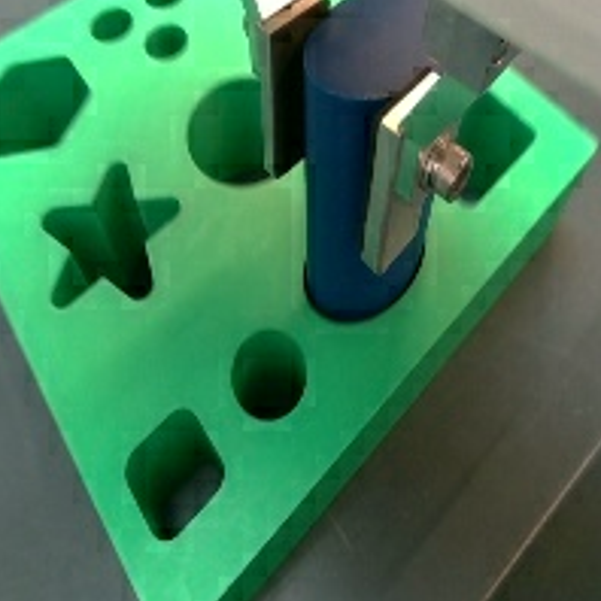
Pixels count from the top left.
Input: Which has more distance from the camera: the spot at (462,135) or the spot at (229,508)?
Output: The spot at (462,135)
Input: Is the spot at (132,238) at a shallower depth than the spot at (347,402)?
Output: No
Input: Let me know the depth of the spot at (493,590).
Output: 19.0cm
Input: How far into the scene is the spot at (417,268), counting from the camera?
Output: 18.6cm
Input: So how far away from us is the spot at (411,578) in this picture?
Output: 19.2cm
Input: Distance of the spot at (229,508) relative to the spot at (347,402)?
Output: 4.8cm
